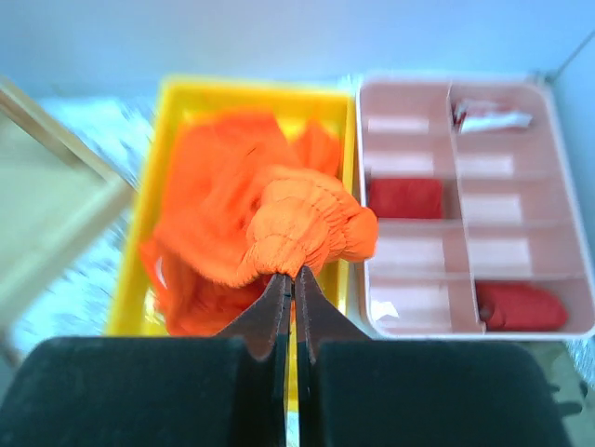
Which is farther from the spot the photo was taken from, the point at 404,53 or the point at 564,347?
the point at 404,53
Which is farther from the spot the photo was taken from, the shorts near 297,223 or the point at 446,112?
the point at 446,112
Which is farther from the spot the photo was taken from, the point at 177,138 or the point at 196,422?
the point at 177,138
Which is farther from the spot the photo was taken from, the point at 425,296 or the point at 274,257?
the point at 425,296
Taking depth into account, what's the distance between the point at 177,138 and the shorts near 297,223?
38.4 centimetres
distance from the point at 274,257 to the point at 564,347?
39.7 centimetres
